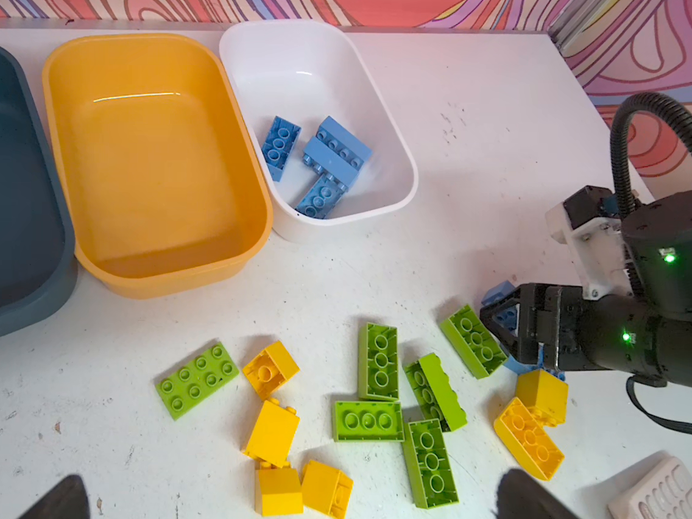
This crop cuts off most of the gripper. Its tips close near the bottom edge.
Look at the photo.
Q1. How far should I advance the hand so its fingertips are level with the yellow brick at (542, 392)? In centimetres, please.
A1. To be level with the yellow brick at (542, 392), the gripper must still advance 23.6 cm.

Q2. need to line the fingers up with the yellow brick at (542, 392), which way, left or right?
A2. Compared with the jaws, the yellow brick at (542, 392) is off to the right.

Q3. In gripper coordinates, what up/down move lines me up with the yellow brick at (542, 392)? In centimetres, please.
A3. The up/down move of the end effector in its own frame that lines it up with the yellow brick at (542, 392) is 18.8 cm down.

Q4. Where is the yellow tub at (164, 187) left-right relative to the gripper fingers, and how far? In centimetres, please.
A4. In the left-right direction, the yellow tub at (164, 187) is displaced from the claw by 12.0 cm left.

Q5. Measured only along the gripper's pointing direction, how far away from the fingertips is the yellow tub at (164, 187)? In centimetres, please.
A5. The fingertips would come level with the yellow tub at (164, 187) after a forward move of 34.5 cm.

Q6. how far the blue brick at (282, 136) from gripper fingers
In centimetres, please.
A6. The Euclidean distance from the gripper fingertips to the blue brick at (282, 136) is 40.3 cm.

